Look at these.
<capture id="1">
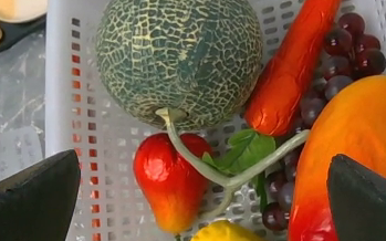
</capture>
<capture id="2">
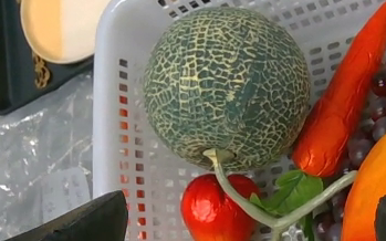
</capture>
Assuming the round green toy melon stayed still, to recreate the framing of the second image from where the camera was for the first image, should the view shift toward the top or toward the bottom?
toward the top
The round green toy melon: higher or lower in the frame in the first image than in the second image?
higher
